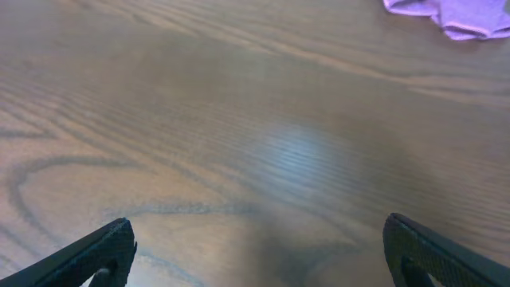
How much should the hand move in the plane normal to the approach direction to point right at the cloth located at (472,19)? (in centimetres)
right 26.1 centimetres, up 7.8 centimetres
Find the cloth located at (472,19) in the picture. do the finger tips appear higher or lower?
lower
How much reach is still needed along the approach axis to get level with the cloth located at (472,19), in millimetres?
about 271 millimetres
